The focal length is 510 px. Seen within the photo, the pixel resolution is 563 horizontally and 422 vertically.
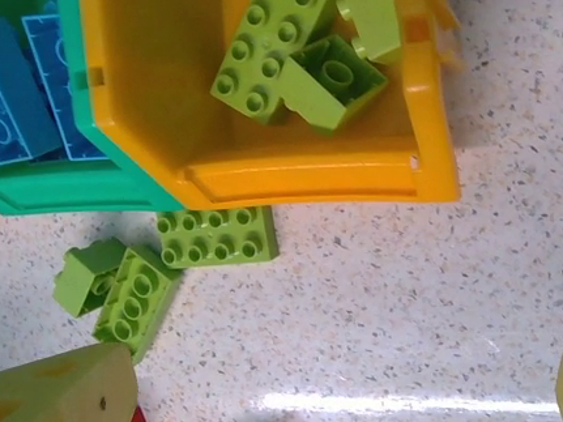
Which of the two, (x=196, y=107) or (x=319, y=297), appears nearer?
(x=196, y=107)

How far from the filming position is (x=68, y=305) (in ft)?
0.938

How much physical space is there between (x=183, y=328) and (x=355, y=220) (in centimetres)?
12.2

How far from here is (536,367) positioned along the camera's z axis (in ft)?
0.691

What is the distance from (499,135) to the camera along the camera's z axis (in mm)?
199

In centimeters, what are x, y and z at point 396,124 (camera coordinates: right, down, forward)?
(4.9, -3.7, 21.5)

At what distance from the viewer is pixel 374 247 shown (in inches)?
9.21

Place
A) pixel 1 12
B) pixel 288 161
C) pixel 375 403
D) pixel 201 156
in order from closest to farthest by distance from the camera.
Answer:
1. pixel 288 161
2. pixel 201 156
3. pixel 375 403
4. pixel 1 12

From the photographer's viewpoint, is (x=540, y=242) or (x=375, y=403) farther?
(x=375, y=403)

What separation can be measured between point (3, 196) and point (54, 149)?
36 millimetres

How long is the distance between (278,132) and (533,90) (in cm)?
11.2

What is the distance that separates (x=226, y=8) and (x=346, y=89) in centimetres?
8.0

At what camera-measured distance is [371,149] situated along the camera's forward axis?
0.183m

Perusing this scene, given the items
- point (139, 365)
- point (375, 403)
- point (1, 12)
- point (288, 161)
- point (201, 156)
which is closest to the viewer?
point (288, 161)

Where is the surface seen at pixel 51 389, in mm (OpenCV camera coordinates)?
(-32, 25, 77)

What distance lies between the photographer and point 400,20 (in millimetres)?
135

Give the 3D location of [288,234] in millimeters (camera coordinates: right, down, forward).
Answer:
(4, 11, 253)

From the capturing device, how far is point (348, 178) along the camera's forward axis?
0.628 ft

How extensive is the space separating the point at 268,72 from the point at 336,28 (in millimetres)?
35

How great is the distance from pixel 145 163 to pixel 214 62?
0.205 feet

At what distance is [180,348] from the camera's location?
298 millimetres

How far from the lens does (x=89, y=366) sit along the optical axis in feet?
0.276

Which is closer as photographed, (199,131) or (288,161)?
(288,161)
